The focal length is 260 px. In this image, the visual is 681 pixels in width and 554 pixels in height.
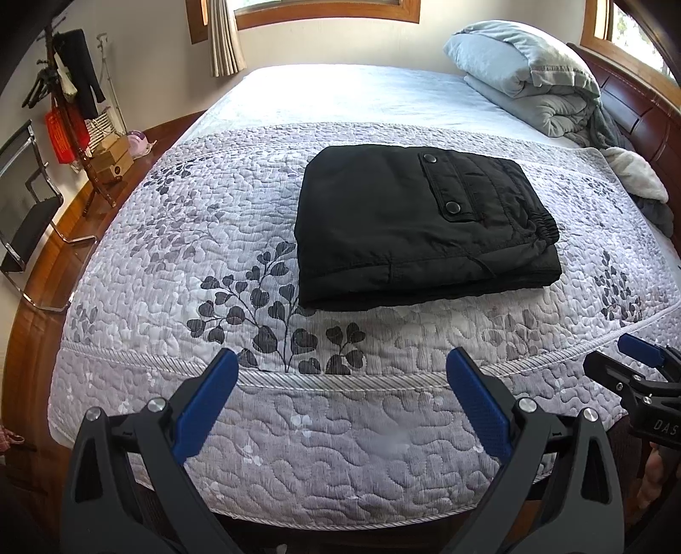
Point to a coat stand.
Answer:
(56, 84)

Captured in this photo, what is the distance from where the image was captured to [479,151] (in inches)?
20.50

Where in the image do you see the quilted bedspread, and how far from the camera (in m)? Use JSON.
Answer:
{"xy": [170, 239], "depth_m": 0.331}

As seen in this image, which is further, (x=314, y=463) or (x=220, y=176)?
(x=220, y=176)

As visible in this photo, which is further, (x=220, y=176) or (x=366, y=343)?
(x=220, y=176)

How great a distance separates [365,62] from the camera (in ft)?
4.328

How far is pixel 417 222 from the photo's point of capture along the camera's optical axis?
258mm

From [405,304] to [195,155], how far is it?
22.71 inches

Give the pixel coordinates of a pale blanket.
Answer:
[639,175]

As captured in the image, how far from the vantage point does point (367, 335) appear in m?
0.255

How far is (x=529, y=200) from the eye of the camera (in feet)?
0.888

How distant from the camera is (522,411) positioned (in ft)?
0.198

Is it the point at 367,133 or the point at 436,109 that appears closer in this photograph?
the point at 367,133

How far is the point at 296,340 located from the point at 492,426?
0.210 meters

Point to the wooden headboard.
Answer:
(639, 102)

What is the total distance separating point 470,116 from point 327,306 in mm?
849

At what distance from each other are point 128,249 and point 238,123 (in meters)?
0.498

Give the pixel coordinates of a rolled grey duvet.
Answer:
(528, 73)

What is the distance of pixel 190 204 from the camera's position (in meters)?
0.383

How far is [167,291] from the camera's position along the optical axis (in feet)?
0.910

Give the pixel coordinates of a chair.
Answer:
(30,213)

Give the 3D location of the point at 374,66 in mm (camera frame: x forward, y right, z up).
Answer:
(1072, 177, 1165)

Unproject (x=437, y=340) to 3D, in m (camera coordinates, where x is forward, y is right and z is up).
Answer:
(0.254, 0.098, -0.062)
